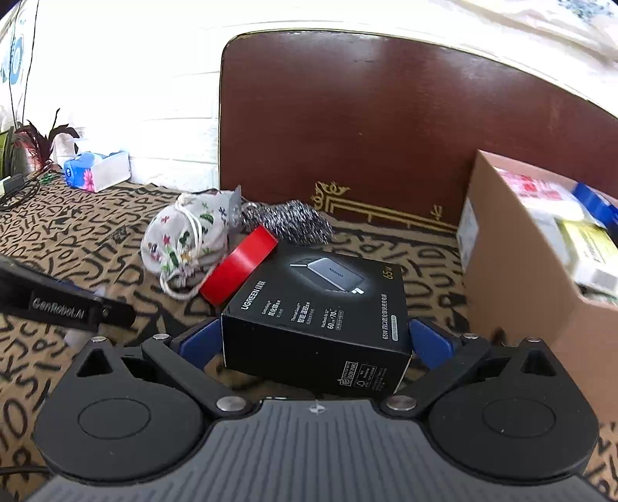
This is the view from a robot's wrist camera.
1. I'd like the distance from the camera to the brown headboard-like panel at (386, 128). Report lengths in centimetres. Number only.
32.1
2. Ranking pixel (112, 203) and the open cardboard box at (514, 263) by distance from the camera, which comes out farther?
pixel (112, 203)
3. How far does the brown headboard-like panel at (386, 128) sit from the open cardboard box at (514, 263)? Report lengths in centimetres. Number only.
23.2
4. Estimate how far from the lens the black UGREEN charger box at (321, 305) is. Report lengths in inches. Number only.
5.7
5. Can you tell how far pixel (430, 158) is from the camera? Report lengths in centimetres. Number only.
32.1
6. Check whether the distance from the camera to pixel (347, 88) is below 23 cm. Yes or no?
No.
